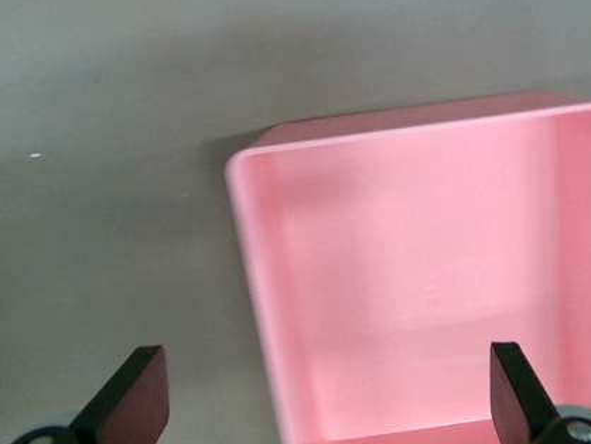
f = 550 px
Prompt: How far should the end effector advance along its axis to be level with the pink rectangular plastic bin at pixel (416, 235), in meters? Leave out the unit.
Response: 0.280

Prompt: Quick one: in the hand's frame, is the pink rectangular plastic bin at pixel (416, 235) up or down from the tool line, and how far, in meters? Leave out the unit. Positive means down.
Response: 0.040

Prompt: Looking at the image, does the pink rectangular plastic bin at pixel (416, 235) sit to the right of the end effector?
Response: yes

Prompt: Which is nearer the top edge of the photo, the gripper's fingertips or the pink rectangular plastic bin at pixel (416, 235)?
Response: the pink rectangular plastic bin at pixel (416, 235)

